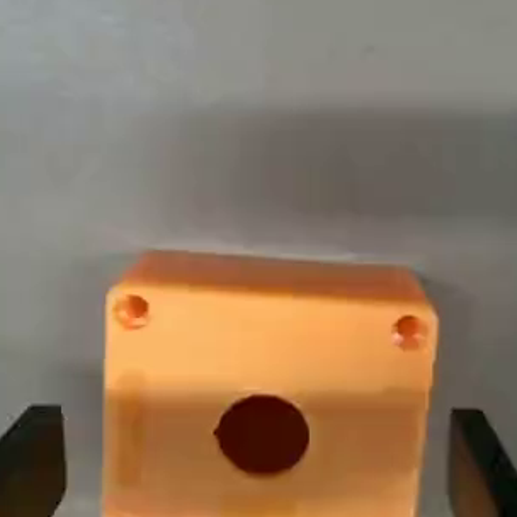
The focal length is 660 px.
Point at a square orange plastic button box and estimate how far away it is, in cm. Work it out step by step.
Position in the image: (267, 381)
Opposite edges: (105, 401), (424, 422)
Apparent size = √((424 - 105)² + (422 - 401)²) = 320 px
Physical size ≈ 7.5 cm
Distance from the camera = focal length · physical size / apparent size = 660 · 7.5 / 320 = 15.5 cm
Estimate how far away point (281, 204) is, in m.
0.179
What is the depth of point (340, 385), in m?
0.154
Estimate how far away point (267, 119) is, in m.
0.175
